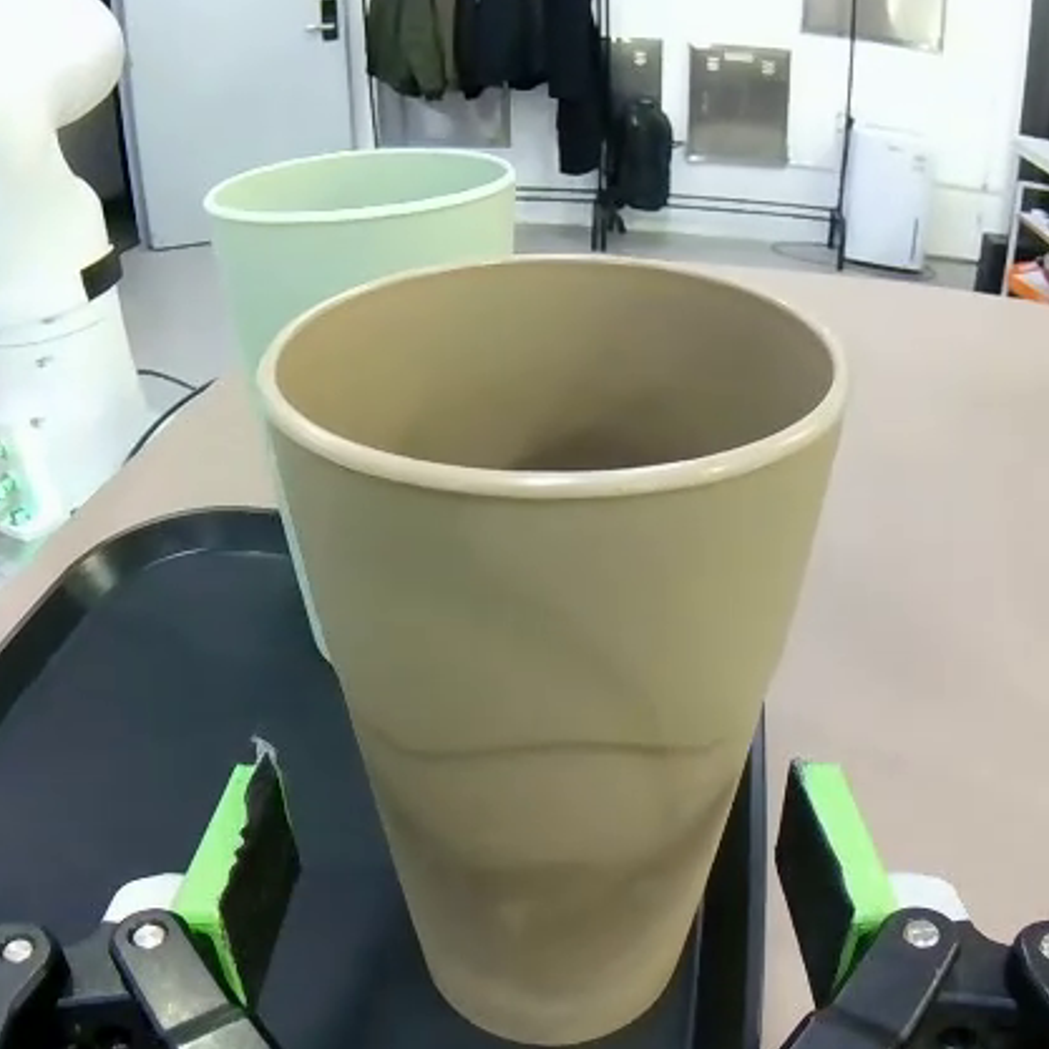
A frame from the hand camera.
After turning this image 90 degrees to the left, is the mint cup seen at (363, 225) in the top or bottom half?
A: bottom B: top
A
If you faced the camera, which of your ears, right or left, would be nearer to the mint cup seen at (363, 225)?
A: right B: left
A
